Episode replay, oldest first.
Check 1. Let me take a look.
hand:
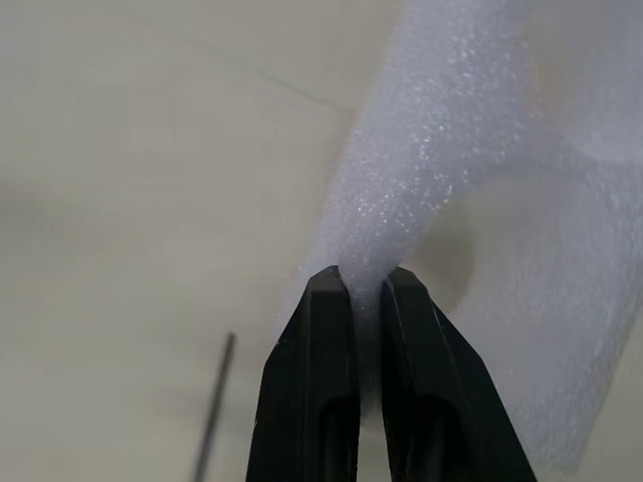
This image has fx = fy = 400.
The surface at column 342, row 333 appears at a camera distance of 2.6 inches.
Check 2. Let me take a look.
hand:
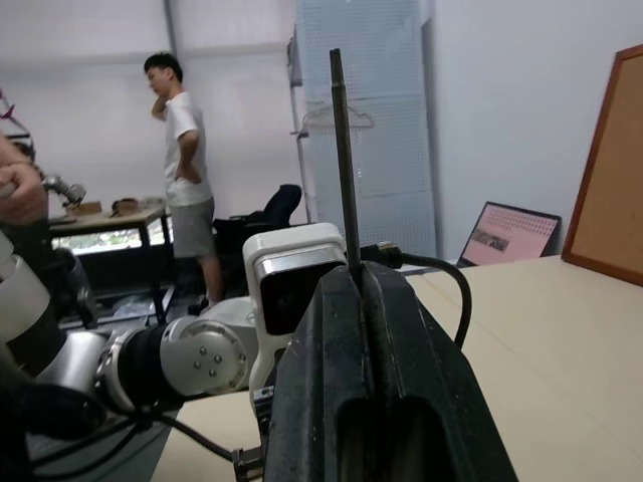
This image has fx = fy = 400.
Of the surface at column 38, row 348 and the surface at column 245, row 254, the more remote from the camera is the surface at column 38, row 348.
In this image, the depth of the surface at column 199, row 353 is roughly 10.3 inches.
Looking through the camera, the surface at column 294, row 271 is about 6.5 inches away.
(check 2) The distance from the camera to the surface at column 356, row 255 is 3.9 inches.
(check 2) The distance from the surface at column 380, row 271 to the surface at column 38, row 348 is 11.7 inches.
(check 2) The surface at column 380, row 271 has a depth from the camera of 3.5 inches.
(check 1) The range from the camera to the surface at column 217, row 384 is 7.2 inches.
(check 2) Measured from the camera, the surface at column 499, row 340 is 19.2 inches away.
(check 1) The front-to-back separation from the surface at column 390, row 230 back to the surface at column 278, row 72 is 7.2 inches.
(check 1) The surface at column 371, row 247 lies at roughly 3.3 inches from the camera.
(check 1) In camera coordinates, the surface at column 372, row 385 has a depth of 2.9 inches.
